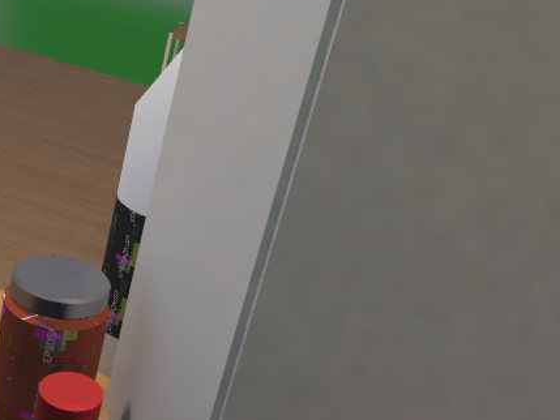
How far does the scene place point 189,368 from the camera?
381 mm

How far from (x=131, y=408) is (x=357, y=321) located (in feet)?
0.737

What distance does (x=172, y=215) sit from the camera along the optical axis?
1.504 feet

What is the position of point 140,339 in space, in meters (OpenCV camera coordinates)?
(-0.097, 0.091, 0.495)

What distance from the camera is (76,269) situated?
1.558 ft

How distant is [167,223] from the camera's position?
0.468m

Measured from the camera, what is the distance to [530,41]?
0.310 meters

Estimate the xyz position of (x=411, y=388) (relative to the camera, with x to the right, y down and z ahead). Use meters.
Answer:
(0.064, 0.087, 0.365)

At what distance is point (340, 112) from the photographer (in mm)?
296

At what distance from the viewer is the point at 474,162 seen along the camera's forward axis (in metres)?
0.325

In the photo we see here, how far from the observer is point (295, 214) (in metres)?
0.307

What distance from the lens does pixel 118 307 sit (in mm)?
594

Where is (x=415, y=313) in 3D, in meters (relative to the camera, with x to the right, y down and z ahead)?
(0.062, 0.048, 0.348)
